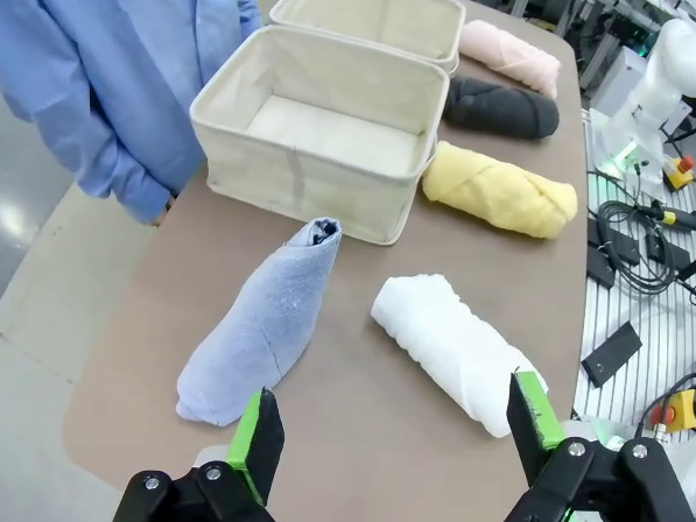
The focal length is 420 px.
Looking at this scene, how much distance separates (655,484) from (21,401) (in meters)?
1.694

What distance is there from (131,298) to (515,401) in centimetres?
48.3

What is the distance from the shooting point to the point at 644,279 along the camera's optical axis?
0.715 m

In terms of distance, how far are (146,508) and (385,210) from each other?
43.5 centimetres

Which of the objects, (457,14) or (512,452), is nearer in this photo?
(512,452)

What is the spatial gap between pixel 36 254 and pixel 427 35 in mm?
1631

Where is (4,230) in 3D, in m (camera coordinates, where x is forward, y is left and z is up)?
(1.439, 1.542, 0.149)

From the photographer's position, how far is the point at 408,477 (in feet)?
1.395

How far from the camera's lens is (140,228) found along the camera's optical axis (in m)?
1.500

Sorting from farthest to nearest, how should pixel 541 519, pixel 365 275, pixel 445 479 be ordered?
pixel 365 275 > pixel 445 479 > pixel 541 519

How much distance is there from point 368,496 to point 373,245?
0.312 m

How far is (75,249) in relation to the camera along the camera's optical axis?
56.14 inches

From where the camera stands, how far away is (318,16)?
2.359 feet

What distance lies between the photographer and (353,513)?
40.1 centimetres

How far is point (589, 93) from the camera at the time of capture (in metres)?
2.213

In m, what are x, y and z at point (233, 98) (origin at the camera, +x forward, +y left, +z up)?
(0.547, 0.160, 0.228)

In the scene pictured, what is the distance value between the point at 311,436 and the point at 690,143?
10.148ft

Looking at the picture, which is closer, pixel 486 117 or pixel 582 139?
pixel 486 117

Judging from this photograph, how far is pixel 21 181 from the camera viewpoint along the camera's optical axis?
5.134 ft

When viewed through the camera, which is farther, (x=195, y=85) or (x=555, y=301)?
(x=195, y=85)

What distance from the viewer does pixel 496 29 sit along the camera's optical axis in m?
0.709

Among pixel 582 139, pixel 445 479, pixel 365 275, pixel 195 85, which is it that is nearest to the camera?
pixel 445 479

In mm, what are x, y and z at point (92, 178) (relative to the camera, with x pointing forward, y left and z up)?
(603, 423, 139)
